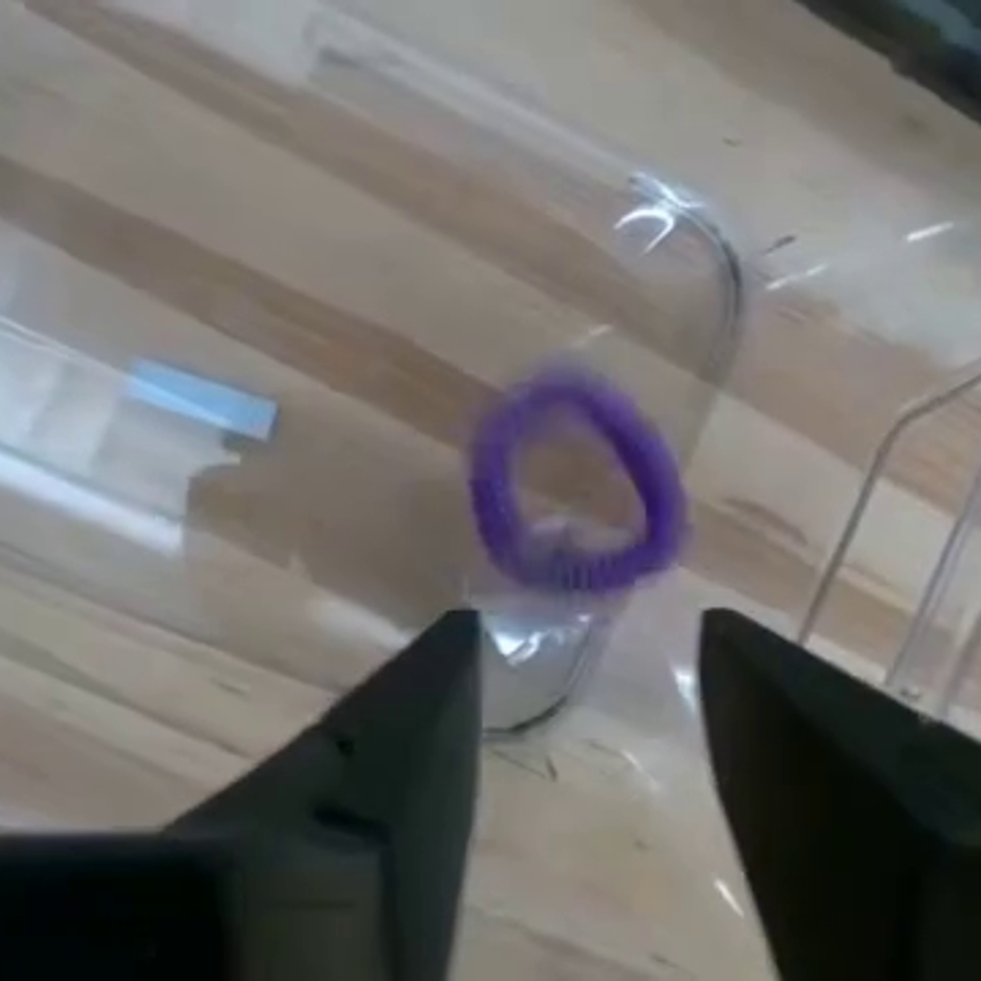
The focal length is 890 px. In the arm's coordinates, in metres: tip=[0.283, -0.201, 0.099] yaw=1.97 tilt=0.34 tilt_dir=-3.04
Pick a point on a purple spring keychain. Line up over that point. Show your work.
Purple spring keychain: at (549, 568)
Going straight down, the gripper lands at: (511, 553)
Error right in the image ≈ 0.009 m
Error up in the image ≈ -0.004 m
Image right, in the arm's axes = (cos(yaw), sin(yaw)) = (cos(1.97), sin(1.97)) = (-0.389, 0.921)
Image up, in the arm's axes = (-sin(yaw), cos(yaw)) = (-0.921, -0.389)
Move = error right * image right + error up * image up = 0.009 * (-0.389, 0.921) + (-0.004) * (-0.921, -0.389) = (0.000, 0.010) m
Goal = tip + move = (0.283, -0.201) + (0.000, 0.010) = (0.283, -0.191) m
Length of the move = sqrt(0.000^2 + 0.010^2) = 0.010 m
Lined up already (within 0.02 m)? 0.010 < 0.02, so yes
